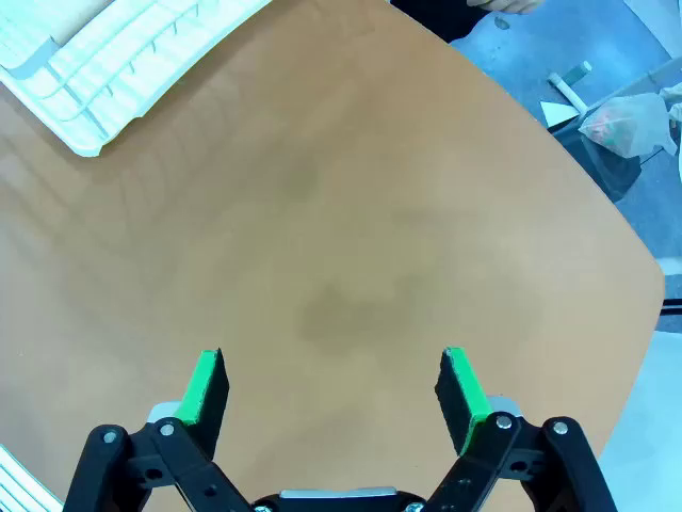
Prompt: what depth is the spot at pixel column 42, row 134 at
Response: 0.273m

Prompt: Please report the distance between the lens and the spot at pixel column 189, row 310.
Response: 0.287m

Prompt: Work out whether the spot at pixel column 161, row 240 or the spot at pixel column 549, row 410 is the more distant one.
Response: the spot at pixel column 549, row 410

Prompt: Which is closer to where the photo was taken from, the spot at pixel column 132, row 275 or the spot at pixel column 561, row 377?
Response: the spot at pixel column 132, row 275

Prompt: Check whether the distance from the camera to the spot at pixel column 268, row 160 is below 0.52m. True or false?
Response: true

